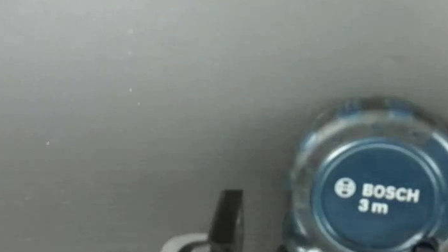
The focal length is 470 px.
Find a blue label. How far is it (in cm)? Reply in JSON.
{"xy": [375, 191], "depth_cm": 15.4}
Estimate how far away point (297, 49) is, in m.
0.18
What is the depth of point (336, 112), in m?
0.16
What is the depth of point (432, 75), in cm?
17.4
